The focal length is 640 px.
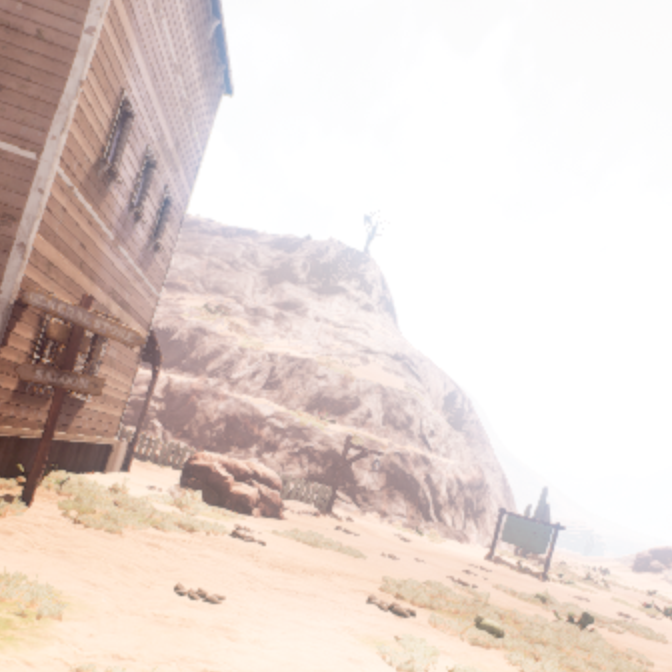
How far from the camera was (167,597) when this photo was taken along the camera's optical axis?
6945mm

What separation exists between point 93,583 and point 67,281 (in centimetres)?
653

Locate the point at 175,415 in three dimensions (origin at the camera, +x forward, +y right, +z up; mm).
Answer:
(27556, -6789, -3568)

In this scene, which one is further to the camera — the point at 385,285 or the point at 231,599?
the point at 385,285

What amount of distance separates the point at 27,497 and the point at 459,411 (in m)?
45.7

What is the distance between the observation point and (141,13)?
12.4 m

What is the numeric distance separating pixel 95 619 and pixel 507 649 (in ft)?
20.2

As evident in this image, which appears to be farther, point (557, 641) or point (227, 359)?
point (227, 359)

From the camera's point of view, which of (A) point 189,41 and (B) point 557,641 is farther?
(A) point 189,41

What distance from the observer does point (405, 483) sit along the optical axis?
27.8 metres

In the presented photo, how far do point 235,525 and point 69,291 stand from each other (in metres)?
5.56

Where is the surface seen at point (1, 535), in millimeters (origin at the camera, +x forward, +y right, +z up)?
(7510, -3938, -2392)

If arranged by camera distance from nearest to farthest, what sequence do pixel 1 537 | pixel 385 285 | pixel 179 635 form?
pixel 179 635 → pixel 1 537 → pixel 385 285

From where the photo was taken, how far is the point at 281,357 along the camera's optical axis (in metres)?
35.3

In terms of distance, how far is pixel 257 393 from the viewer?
33.1 meters

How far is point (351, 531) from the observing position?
20.2m

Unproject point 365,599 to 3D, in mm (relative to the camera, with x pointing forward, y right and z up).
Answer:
(9764, 468, -4282)

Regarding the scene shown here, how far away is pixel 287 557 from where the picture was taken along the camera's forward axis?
37.5ft

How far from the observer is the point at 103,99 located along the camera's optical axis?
1164 centimetres

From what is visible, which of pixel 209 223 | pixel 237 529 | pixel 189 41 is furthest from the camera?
pixel 209 223

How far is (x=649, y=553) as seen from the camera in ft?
164

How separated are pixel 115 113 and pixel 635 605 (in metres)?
23.5

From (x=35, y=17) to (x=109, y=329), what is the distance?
4653 millimetres
